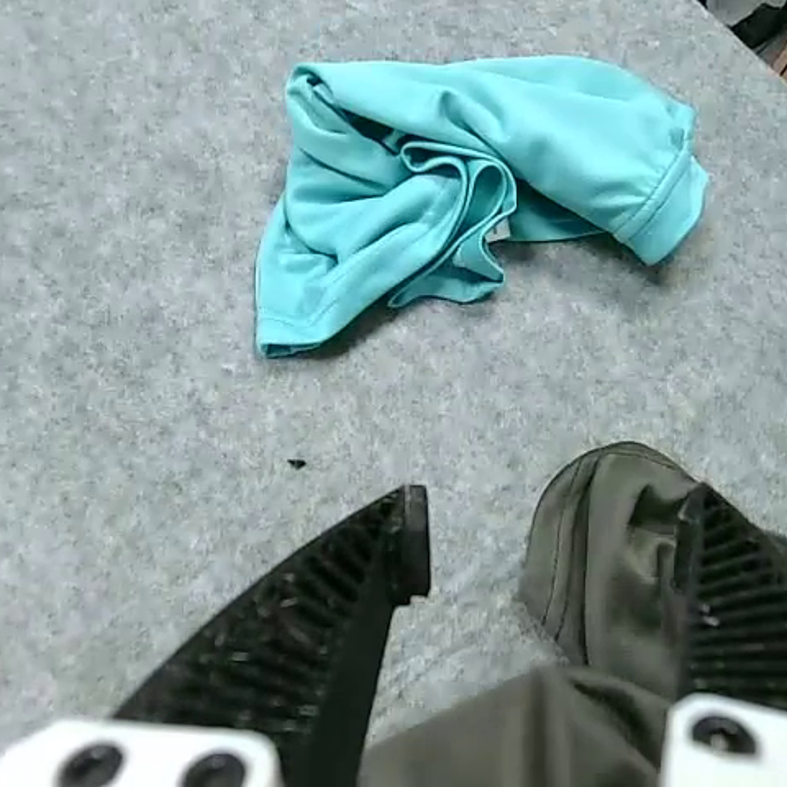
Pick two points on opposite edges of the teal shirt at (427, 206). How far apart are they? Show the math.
True span ≈ 18.6 cm
Opposite edges: (274, 210), (703, 199)
Span in the image = sqrt((703 - 274)^2 + (210 - 199)^2) = 429 px
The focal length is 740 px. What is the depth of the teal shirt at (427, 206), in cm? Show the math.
Depth = focal length * true span / span in the image = 740 * 18.6 / 429 = 32.1 cm
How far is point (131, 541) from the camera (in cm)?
26.5
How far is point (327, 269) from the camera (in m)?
0.31
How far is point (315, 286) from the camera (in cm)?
30.3
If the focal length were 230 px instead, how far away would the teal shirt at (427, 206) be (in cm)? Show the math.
Depth = focal length * true span / span in the image = 230 * 18.6 / 429 = 10.0 cm
